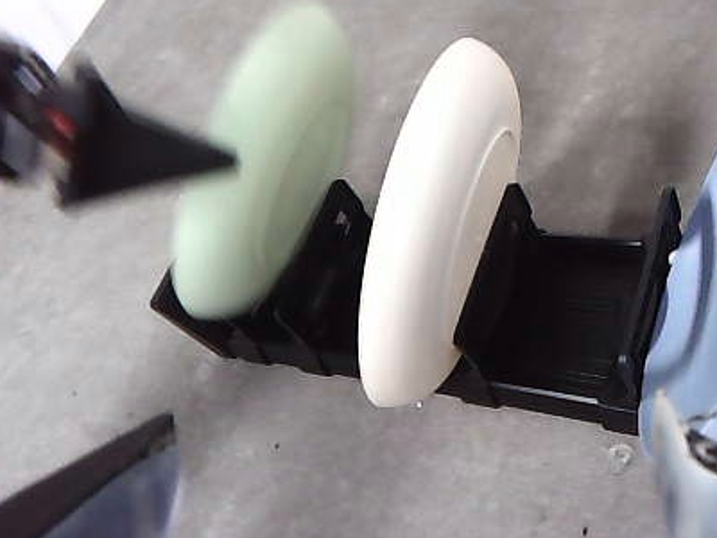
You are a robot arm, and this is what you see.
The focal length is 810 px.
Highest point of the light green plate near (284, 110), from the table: 18 centimetres
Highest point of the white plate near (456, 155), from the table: 19 centimetres
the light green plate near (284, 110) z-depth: 43 centimetres
